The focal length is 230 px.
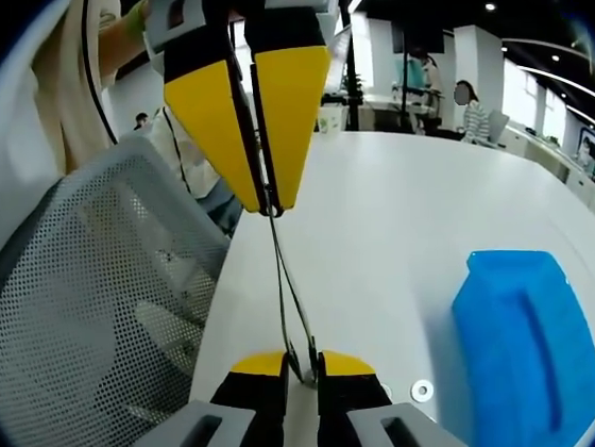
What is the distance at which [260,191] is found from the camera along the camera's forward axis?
0.216 ft

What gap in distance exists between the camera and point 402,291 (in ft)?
0.56

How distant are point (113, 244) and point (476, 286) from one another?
27.8 centimetres

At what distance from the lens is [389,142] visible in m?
0.53

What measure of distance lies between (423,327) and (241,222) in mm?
226

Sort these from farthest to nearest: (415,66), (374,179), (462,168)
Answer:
(415,66) → (462,168) → (374,179)

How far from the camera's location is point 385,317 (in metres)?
0.15

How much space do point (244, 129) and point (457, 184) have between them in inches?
15.90

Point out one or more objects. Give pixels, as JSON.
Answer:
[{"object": "tweezers", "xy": [276, 242]}, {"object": "chair", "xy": [65, 323]}]

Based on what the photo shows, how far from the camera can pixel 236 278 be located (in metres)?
0.20

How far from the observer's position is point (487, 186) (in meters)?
0.32

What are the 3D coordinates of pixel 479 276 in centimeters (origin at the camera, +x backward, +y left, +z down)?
(-11.0, -12.1, 3.2)

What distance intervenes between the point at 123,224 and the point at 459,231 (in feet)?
1.16

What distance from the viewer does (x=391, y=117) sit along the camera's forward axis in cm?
219.4

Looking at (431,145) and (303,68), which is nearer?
(303,68)

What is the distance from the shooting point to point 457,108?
2859mm

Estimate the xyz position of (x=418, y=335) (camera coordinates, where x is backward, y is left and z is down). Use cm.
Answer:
(-13.4, -9.0, 8.2)

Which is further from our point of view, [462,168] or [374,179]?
[462,168]
